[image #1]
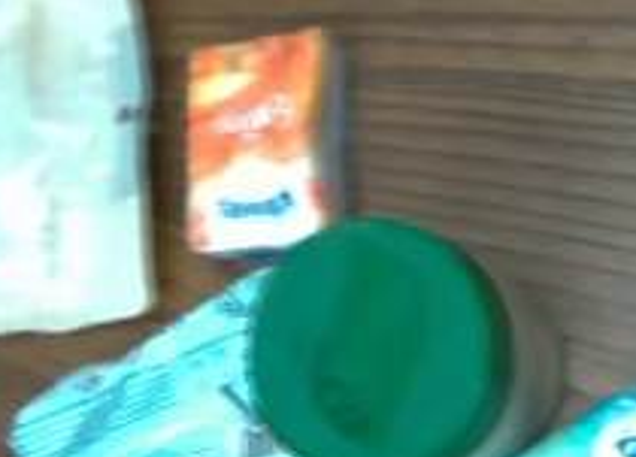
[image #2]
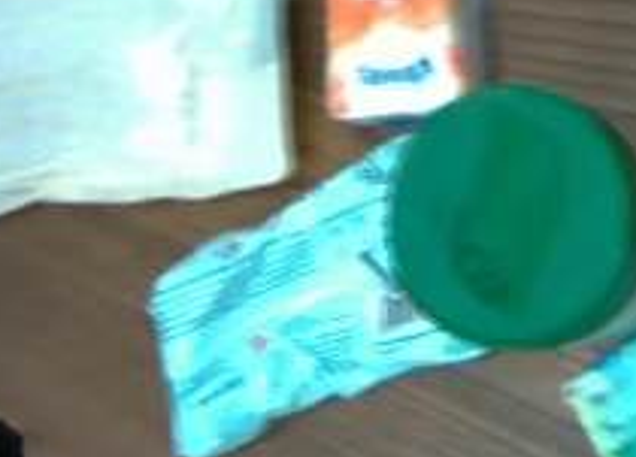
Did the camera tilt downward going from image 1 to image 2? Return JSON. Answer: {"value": "yes"}
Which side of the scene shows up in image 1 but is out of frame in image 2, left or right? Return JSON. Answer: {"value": "right"}
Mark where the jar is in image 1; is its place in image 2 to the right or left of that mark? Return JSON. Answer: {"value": "right"}
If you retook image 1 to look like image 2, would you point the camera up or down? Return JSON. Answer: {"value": "down"}
